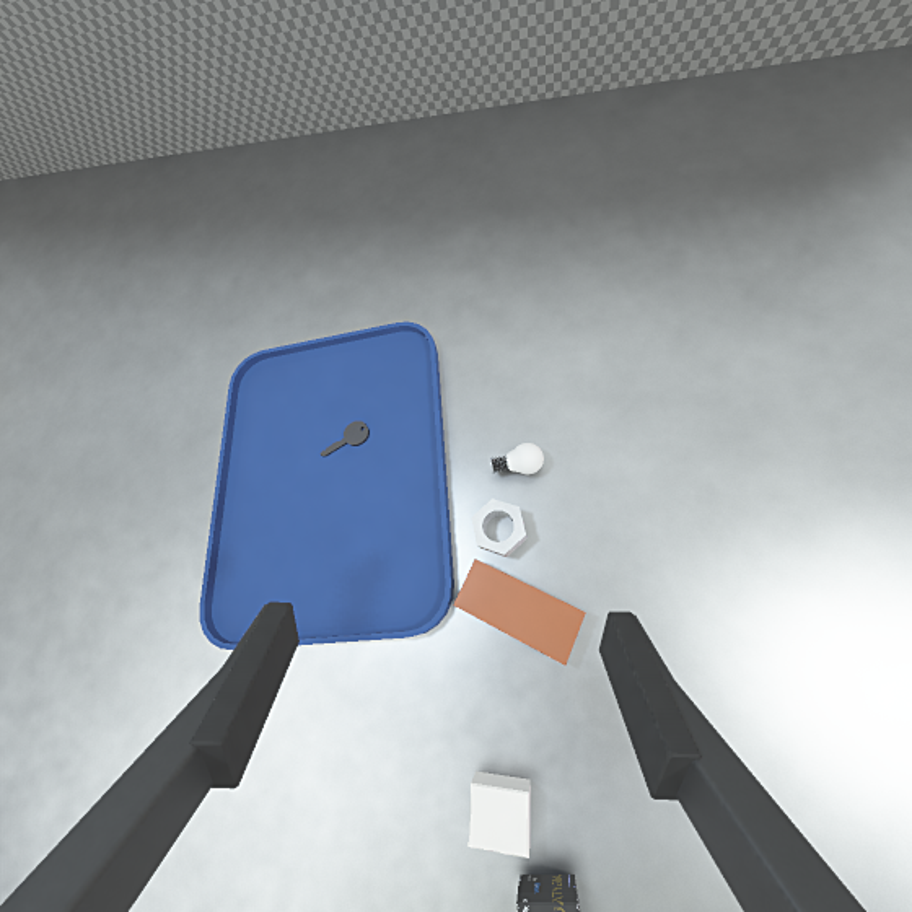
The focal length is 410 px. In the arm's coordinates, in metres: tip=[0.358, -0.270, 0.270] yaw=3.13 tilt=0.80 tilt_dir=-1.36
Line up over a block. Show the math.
Block: pixel (520, 611)
Going straight down, the gripper lands at: (504, 613)
Offset right in the picture ~ 0.011 m
Offset up in the picture ~ 0.001 m
Picture right, in the arm's axes = (cos(yaw), sin(yaw)) = (cos(3.13), sin(3.13)) = (-1.000, 0.012)
Picture up, in the arm's axes = (-sin(yaw), cos(yaw)) = (-0.012, -1.000)
Move = offset right * picture right + offset up * picture up = 0.011 * (-1.000, 0.012) + 0.001 * (-0.012, -1.000) = (-0.011, -0.001) m
Target = tip + move = (0.358, -0.270) + (-0.011, -0.001) = (0.347, -0.271) m
Length of the move = sqrt((-0.011)**2 + (-0.001)**2) = 0.011 m
Lined up before moving (within 0.02 m)? 0.011 < 0.02, so yes
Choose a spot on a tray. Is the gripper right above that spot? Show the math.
Tray: pixel (341, 505)
Going straight down, the gripper lands at: (504, 613)
Offset right in the picture ~ -0.148 m
Offset up in the picture ~ 0.085 m
Picture right, in the arm's axes = (cos(yaw), sin(yaw)) = (cos(3.13), sin(3.13)) = (-1.000, 0.012)
Picture up, in the arm's axes = (-sin(yaw), cos(yaw)) = (-0.012, -1.000)
Move = offset right * picture right + offset up * picture up = -0.148 * (-1.000, 0.012) + 0.085 * (-0.012, -1.000) = (0.147, -0.087) m
Target = tip + move = (0.358, -0.270) + (0.147, -0.087) = (0.505, -0.357) m
Length of the move = sqrt(0.147**2 + (-0.087)**2) = 0.171 m
Lined up (within 0.02 m)? 0.171 >= 0.02, so no
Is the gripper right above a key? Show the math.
Key: pixel (350, 437)
Going straight down, the gripper lands at: (504, 613)
Offset right in the picture ~ -0.145 m
Offset up in the picture ~ 0.150 m
Picture right, in the arm's axes = (cos(yaw), sin(yaw)) = (cos(3.13), sin(3.13)) = (-1.000, 0.012)
Picture up, in the arm's axes = (-sin(yaw), cos(yaw)) = (-0.012, -1.000)
Move = offset right * picture right + offset up * picture up = -0.145 * (-1.000, 0.012) + 0.150 * (-0.012, -1.000) = (0.143, -0.152) m
Target = tip + move = (0.358, -0.270) + (0.143, -0.152) = (0.501, -0.422) m
Length of the move = sqrt(0.143**2 + (-0.152)**2) = 0.209 m
Lined up (within 0.02 m)? 0.209 >= 0.02, so no
